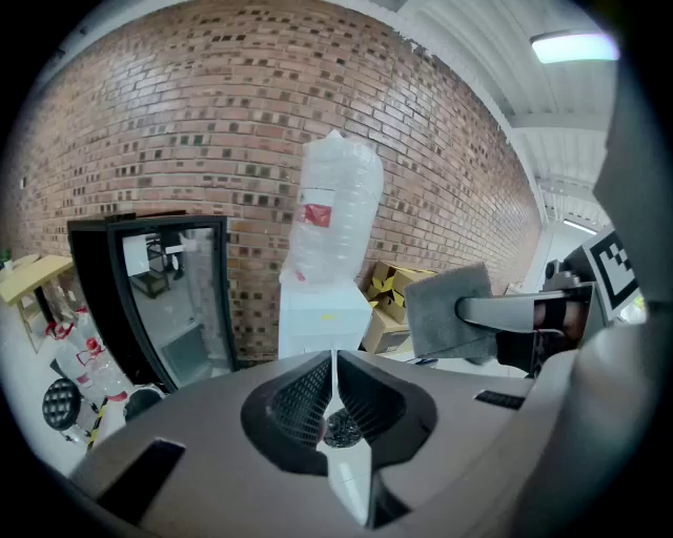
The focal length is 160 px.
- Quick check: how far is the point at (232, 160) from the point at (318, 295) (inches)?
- 24.3 inches
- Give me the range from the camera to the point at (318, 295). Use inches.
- 20.3 inches
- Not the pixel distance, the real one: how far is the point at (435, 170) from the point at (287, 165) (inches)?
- 33.3 inches
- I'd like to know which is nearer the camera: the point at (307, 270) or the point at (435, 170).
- the point at (307, 270)
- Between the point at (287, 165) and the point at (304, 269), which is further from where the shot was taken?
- the point at (287, 165)
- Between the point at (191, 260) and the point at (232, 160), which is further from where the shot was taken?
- the point at (232, 160)
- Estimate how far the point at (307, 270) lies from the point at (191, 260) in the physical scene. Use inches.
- 14.9 inches
